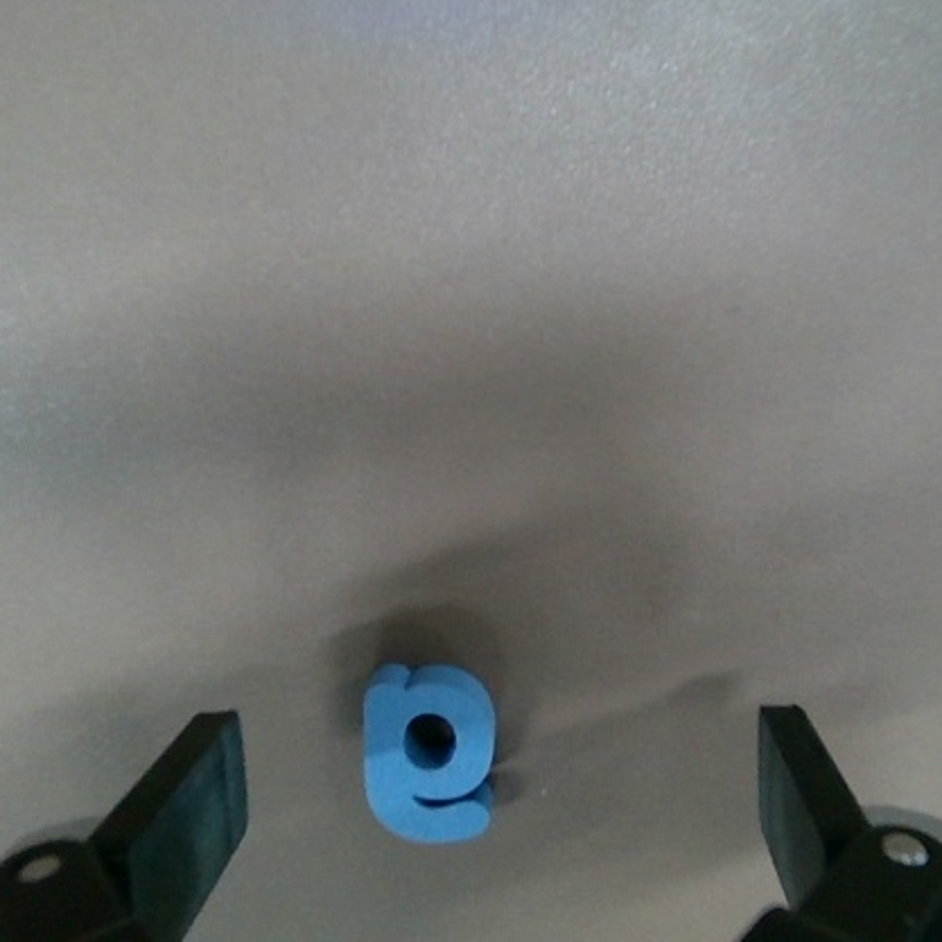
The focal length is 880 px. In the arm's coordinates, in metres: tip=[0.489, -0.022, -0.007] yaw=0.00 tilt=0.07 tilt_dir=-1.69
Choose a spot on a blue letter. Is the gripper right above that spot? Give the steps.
Blue letter: pixel (428, 714)
Where the gripper would land: (503, 721)
Gap right in the image: about -0.015 m
Gap up in the image: about 0.000 m
Image right, in the arm's axes = (cos(yaw), sin(yaw)) = (cos(0.00), sin(0.00)) = (1.000, 0.000)
Image up, in the arm's axes = (-sin(yaw), cos(yaw)) = (0.000, 1.000)
Move = gap right * image right + gap up * image up = -0.015 * (1.000, 0.000) + 0.000 * (0.000, 1.000) = (-0.015, 0.000) m
Target = tip + move = (0.489, -0.022) + (-0.015, 0.000) = (0.474, -0.022) m
Length of the move = sqrt((-0.015)^2 + 0.000^2) = 0.015 m
Lined up (within 0.02 m)? 0.015 < 0.02, so yes
